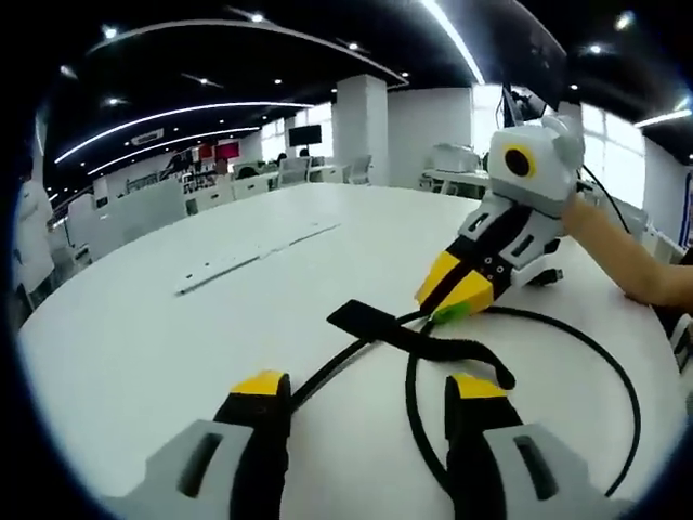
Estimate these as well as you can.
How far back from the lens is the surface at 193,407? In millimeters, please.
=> approx. 93 millimeters
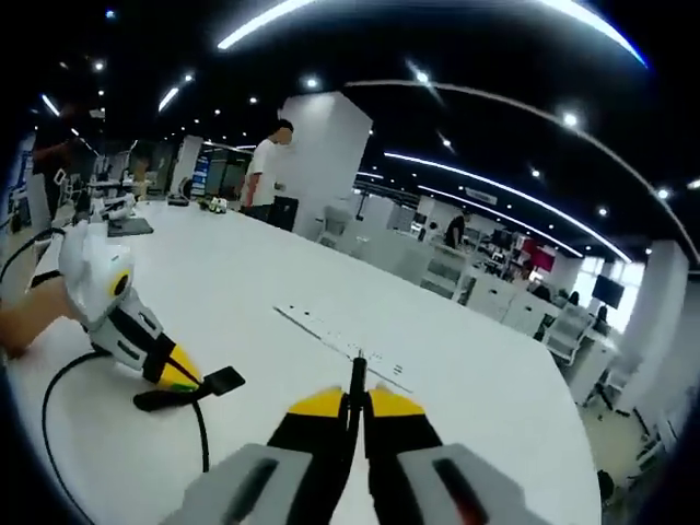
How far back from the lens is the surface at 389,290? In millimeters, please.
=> approx. 749 millimeters
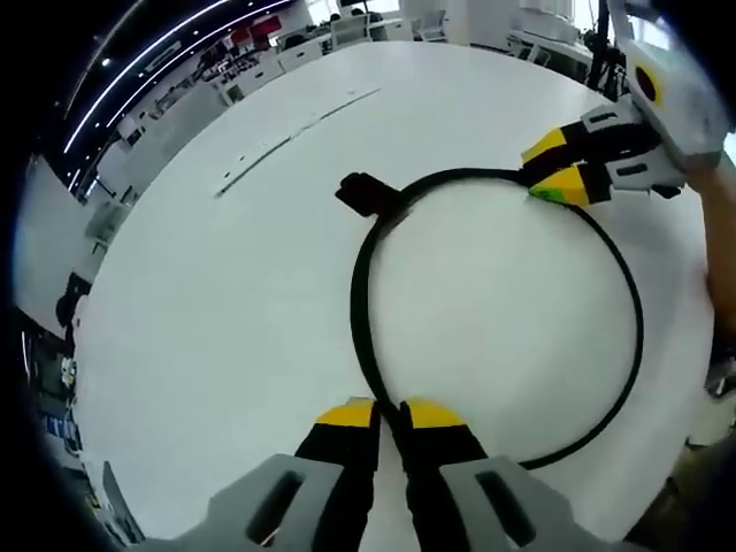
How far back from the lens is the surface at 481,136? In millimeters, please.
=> approx. 202 millimeters
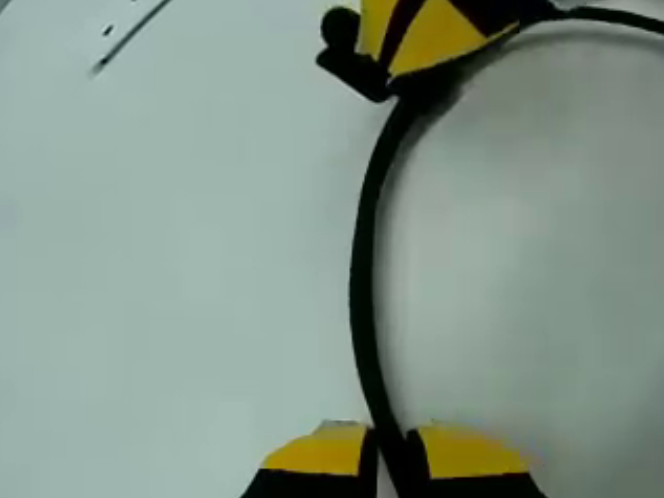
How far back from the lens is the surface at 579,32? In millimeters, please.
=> approx. 143 millimeters
